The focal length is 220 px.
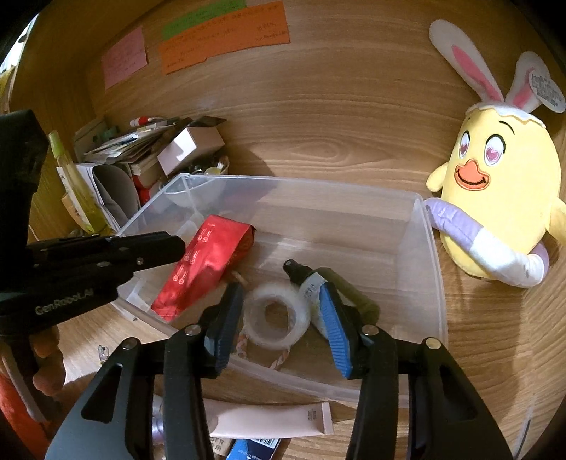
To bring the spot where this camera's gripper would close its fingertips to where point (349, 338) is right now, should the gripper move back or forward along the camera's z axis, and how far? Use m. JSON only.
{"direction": "back", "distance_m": 0.058}

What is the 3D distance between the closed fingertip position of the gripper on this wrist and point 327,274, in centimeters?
4.2

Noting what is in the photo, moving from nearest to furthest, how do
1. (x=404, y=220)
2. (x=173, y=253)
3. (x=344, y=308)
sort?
1. (x=344, y=308)
2. (x=173, y=253)
3. (x=404, y=220)

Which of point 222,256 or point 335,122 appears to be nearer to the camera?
point 222,256

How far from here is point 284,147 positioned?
292mm

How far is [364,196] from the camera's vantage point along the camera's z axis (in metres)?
0.182

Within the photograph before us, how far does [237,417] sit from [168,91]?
421 millimetres

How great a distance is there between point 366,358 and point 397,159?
267 millimetres

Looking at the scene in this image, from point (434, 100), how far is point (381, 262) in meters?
0.210

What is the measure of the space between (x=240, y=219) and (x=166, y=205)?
8.9 centimetres

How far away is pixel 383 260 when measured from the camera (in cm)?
20.8

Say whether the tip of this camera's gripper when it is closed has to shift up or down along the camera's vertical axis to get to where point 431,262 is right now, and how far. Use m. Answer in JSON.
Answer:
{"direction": "up", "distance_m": 0.019}

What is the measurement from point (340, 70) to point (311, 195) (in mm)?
164

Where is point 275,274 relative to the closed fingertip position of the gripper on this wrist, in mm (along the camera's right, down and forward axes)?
(-6, 3, 86)

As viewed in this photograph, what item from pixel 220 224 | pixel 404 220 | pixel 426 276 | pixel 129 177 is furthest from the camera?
pixel 129 177

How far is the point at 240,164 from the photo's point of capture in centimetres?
33.1

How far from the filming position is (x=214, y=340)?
7.1 cm

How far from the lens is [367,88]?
0.666ft

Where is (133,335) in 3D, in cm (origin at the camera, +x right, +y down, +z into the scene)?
(-15.1, 10.4, 17.1)

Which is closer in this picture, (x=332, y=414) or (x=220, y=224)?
(x=332, y=414)

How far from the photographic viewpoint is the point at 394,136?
0.756 ft

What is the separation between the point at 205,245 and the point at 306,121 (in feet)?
0.650

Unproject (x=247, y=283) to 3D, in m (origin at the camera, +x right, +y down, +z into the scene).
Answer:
(-0.031, 0.048, 0.211)

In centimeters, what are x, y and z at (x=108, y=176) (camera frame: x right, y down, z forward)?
(-23.8, -8.0, 22.8)

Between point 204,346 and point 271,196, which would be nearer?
point 204,346

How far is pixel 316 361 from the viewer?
0.145 m

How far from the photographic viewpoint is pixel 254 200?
22.6 centimetres
